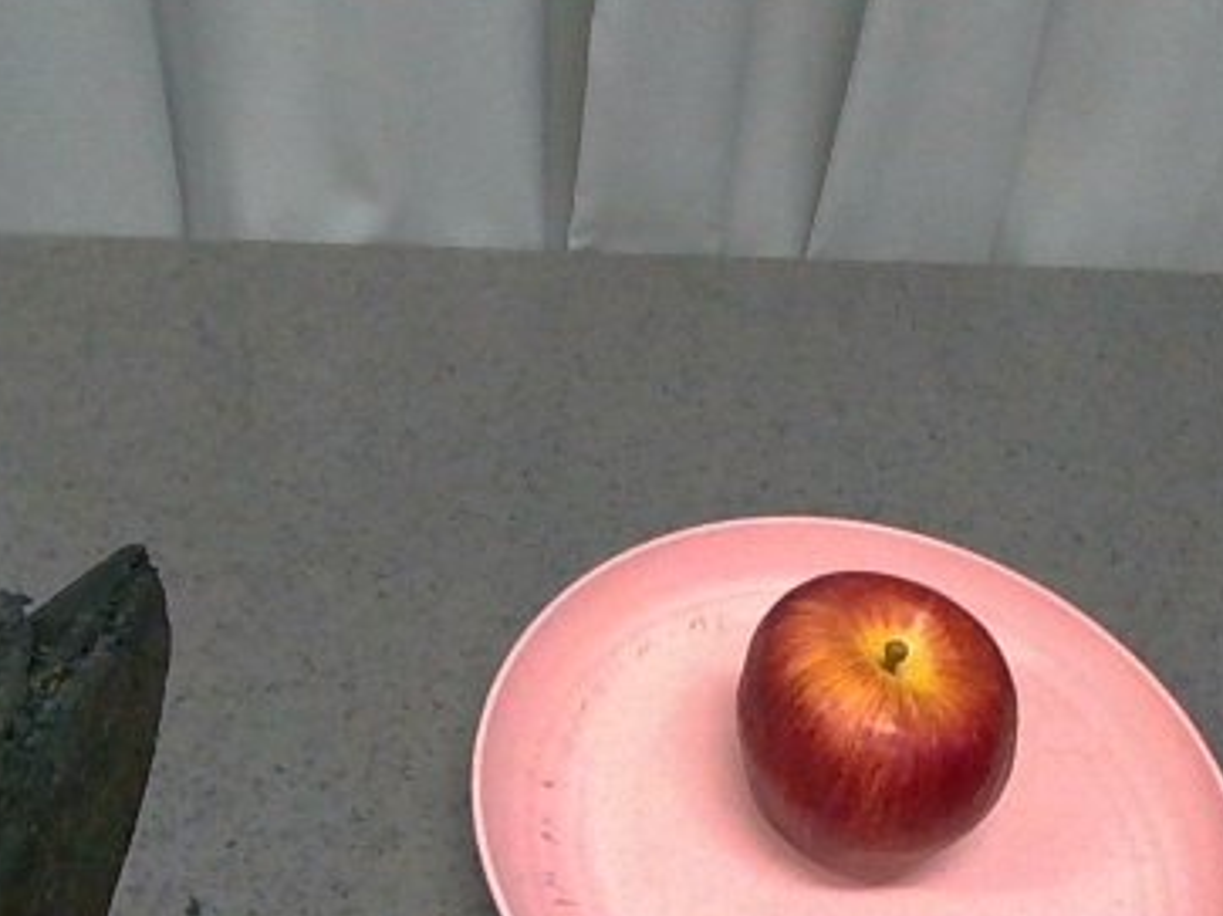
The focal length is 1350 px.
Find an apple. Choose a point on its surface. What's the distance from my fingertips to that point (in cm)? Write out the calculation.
Where the fingertips would meet: pixel (729, 597), depth ≈ 10.2 cm
Apple: pixel (876, 687), depth ≈ 36.4 cm
Forward = object depth - fingertip depth = 36.4 - 10.2 = 26.2 cm
Right of the fingertips ≈ 6.6 cm
Down from the fingertips ≈ 7.2 cm
Straight-line distance = sqrt(forward^2 + right^2 + down^2) = sqrt(26.2^2 + 6.6^2 + 7.2^2) = 28.0 cm
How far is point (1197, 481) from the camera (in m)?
0.574
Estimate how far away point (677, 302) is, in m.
0.665
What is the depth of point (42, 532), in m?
0.505
